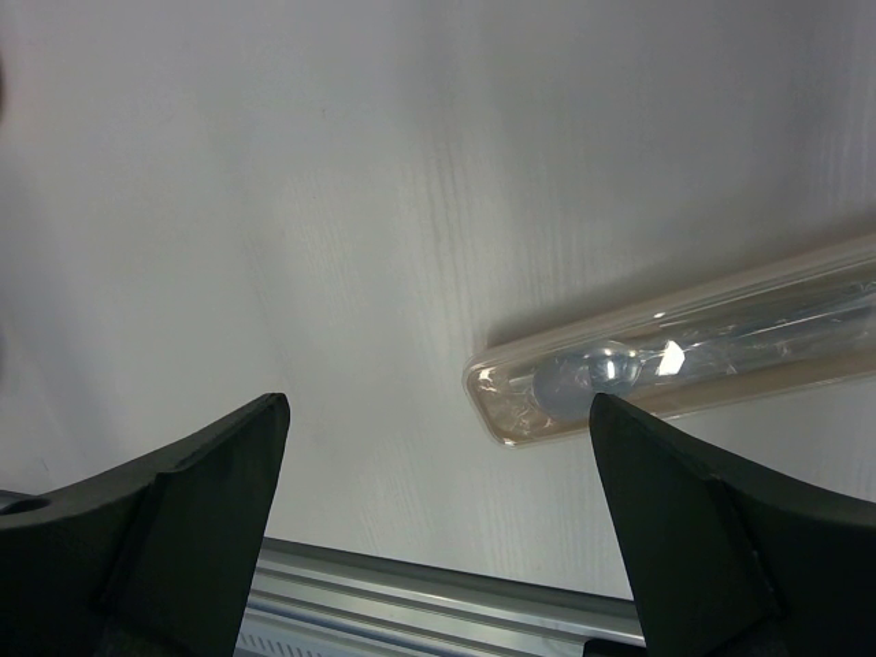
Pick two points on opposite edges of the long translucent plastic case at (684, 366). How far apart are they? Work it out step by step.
Real size ≈ 5.1 cm
Edges: (665, 297), (697, 409)
Size in the image = sqrt((697 - 665)^2 + (409 - 297)^2) = 116 px
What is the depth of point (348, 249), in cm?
27.4
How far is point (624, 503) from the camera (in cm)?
12.2
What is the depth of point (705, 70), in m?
0.19
